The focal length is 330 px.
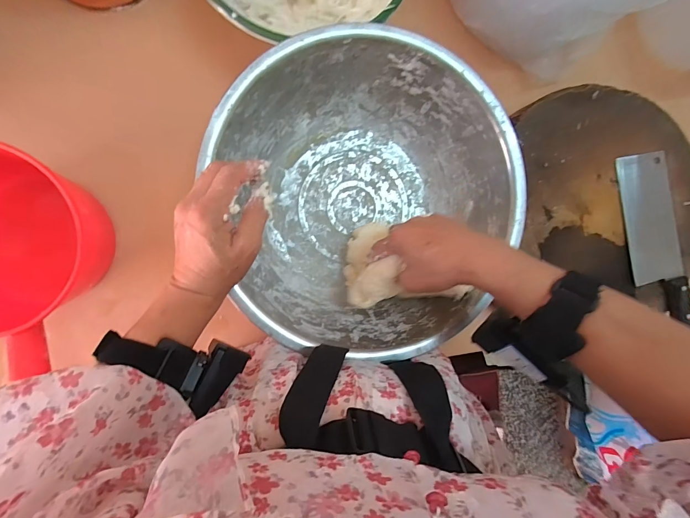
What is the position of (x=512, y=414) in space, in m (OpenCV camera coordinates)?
(0.663, 0.615, 1.309)

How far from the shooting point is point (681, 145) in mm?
475

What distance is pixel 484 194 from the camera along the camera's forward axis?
411mm

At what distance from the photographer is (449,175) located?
1.456 ft

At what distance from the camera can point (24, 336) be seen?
0.313 meters

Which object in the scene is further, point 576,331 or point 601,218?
point 601,218

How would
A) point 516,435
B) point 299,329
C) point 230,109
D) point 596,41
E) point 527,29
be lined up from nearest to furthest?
1. point 230,109
2. point 299,329
3. point 527,29
4. point 596,41
5. point 516,435

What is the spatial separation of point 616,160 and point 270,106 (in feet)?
1.557

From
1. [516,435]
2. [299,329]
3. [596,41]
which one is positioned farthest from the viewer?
[516,435]

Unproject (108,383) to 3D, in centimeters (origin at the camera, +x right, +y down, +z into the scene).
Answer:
(-14.3, 7.5, 20.0)

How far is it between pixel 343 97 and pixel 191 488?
0.409 meters

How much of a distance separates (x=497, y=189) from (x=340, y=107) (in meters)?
0.219

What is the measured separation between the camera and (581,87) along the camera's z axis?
1.477ft

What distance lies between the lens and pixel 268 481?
0.152m

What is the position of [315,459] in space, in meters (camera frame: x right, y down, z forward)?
(-0.016, 0.107, 0.177)

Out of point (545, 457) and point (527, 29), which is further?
point (545, 457)

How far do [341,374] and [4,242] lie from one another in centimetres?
44.7

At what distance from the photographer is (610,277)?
472mm

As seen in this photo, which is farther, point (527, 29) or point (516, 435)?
point (516, 435)

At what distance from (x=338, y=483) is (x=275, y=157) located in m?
0.362

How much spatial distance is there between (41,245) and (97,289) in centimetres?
12.8

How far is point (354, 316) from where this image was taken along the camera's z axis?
0.421 metres

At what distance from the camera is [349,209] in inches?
17.56
